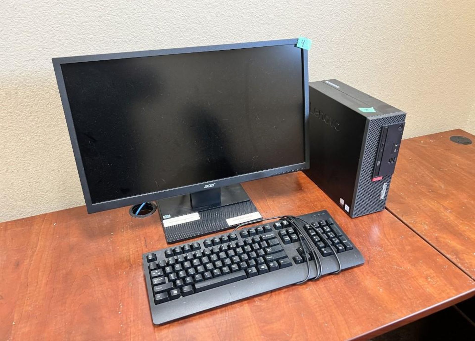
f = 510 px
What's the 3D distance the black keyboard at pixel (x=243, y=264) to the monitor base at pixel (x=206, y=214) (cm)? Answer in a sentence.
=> The segment joining the black keyboard at pixel (x=243, y=264) and the monitor base at pixel (x=206, y=214) has a length of 19.4 cm.
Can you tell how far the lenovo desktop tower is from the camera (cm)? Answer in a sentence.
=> Relative to the camera, the lenovo desktop tower sits at a depth of 106.8 cm.
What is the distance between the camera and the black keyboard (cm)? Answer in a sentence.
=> The black keyboard appears at a camera distance of 95.9 cm.
